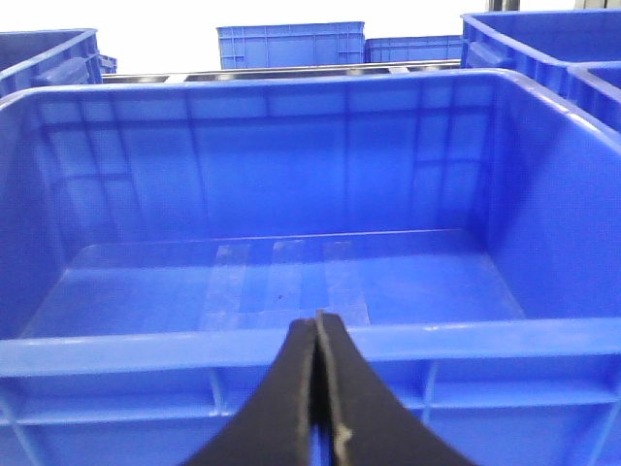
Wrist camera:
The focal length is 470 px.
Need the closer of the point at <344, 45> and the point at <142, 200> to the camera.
The point at <142, 200>.
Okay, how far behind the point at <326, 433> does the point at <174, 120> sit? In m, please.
0.317 m.
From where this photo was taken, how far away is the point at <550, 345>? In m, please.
0.142 m.
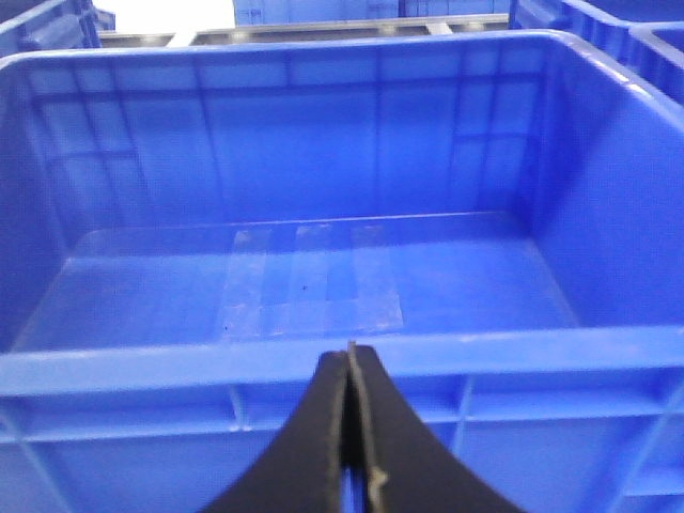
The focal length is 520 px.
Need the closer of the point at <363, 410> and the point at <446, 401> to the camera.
The point at <363, 410>.
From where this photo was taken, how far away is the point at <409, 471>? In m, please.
0.070 m.
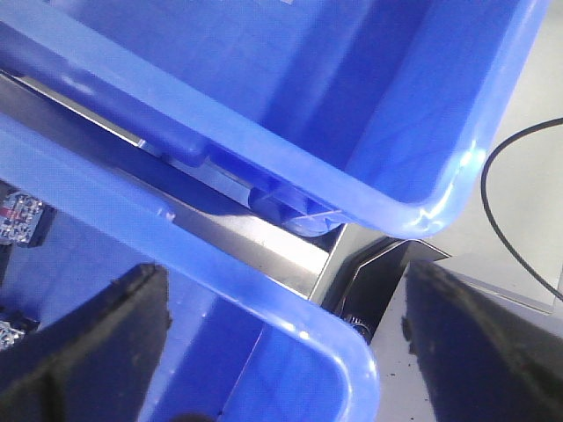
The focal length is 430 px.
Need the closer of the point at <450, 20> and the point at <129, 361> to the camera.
The point at <129, 361>.
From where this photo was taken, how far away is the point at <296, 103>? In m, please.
0.356 m.
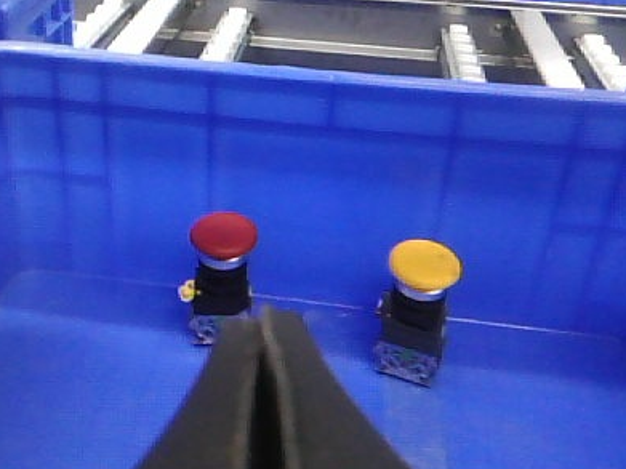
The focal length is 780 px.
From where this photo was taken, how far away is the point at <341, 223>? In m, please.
0.466 m.
